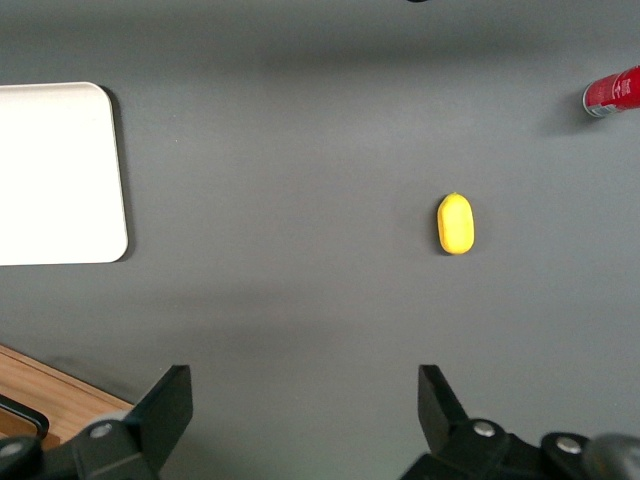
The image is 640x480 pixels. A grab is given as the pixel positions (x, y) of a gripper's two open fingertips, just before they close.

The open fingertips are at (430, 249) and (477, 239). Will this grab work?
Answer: Yes

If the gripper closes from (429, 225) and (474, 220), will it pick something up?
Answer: Yes

